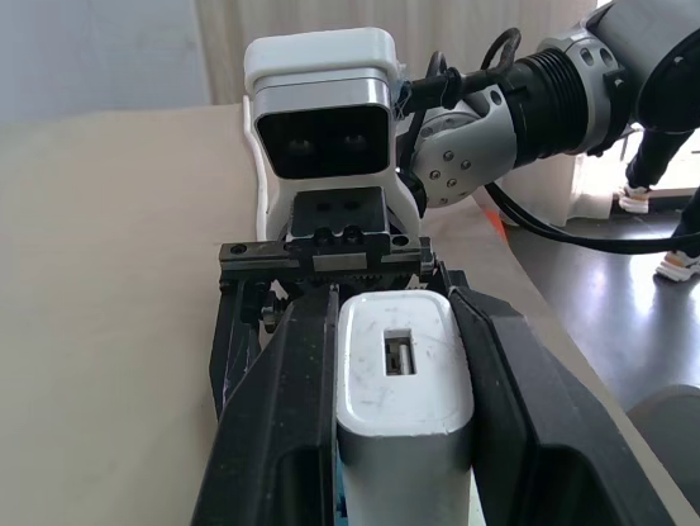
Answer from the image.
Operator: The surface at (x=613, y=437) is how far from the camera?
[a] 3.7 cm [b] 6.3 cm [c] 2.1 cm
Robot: b
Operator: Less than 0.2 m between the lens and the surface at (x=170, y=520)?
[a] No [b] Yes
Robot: b
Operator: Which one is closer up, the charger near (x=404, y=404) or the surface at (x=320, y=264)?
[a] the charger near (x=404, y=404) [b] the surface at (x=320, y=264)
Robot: a
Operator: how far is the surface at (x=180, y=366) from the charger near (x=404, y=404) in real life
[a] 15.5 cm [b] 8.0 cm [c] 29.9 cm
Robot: a
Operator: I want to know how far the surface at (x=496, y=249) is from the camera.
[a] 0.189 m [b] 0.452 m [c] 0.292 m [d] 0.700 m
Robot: c
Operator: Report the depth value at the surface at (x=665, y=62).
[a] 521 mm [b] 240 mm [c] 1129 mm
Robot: b
